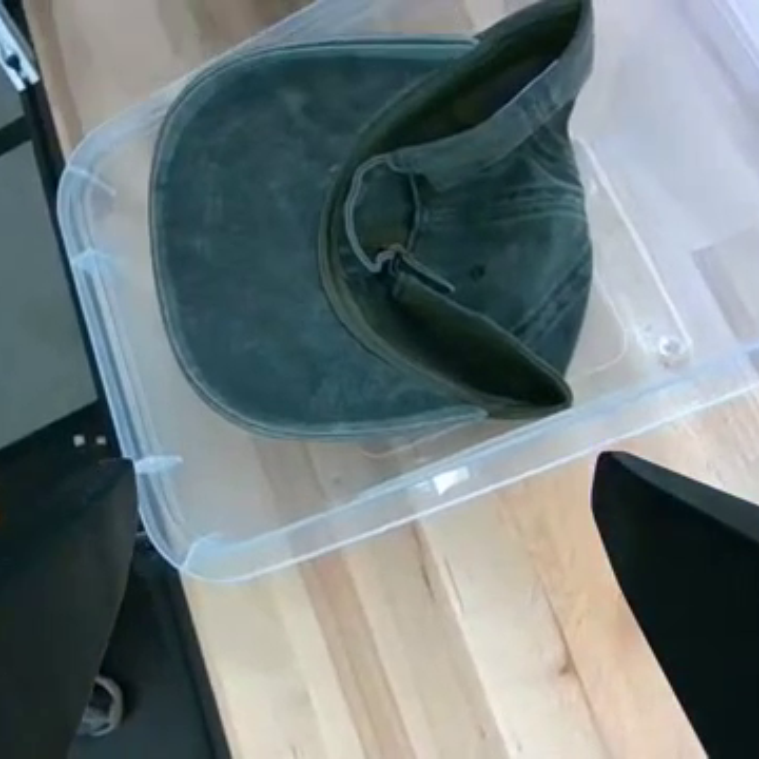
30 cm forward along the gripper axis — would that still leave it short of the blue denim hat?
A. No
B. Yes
A.
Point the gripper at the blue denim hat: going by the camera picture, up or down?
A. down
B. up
B.
